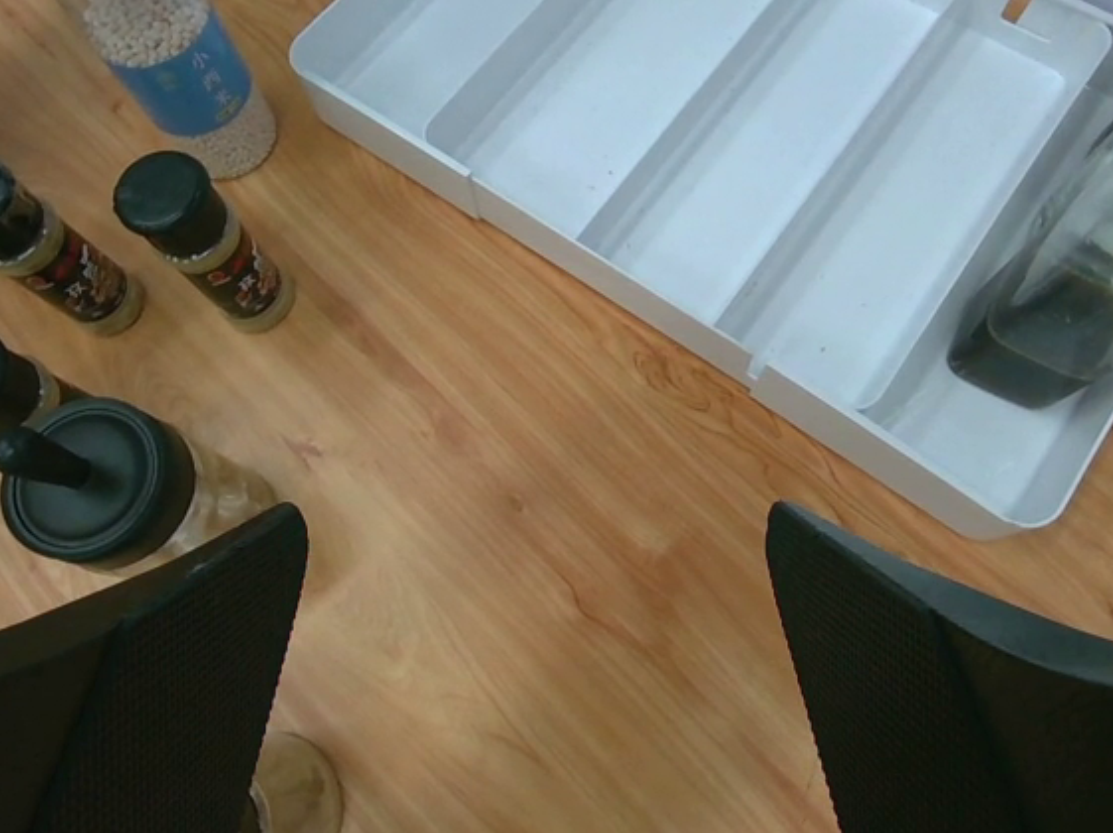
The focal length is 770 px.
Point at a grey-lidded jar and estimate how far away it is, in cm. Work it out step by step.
Location: (143, 8)
Endpoints: (115, 76), (209, 3)
Span in pixels = sqrt((209 - 115)**2 + (76 - 3)**2) = 119 px
Real span ~ 5.7 cm
Distance from the camera = focal length * real span / span in pixels = 770 * 5.7 / 119 = 36.9 cm
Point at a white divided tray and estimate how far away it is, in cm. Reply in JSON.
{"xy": [786, 151], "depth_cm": 42.2}
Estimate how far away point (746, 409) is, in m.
0.384
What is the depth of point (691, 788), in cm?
33.3
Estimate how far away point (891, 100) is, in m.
0.423
